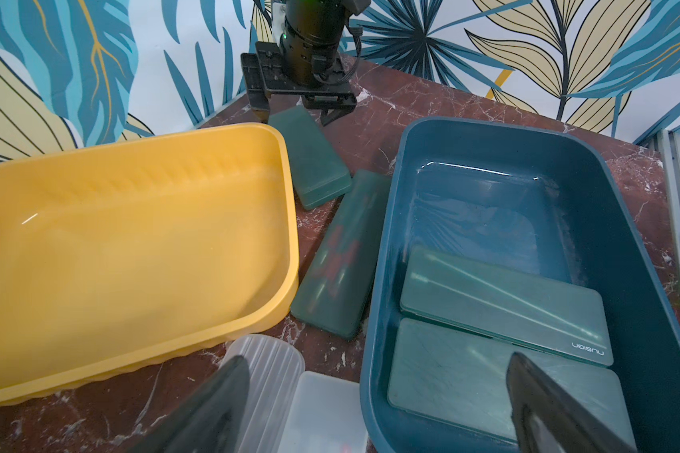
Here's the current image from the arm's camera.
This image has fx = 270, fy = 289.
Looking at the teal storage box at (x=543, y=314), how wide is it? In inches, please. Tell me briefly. Just about 2.8 inches.
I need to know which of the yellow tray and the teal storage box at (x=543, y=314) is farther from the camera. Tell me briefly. Probably the yellow tray.
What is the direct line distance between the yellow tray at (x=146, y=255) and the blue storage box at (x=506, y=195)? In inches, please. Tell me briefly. Approximately 18.4 inches.
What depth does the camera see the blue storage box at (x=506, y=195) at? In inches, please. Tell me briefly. Estimated at 15.0 inches.
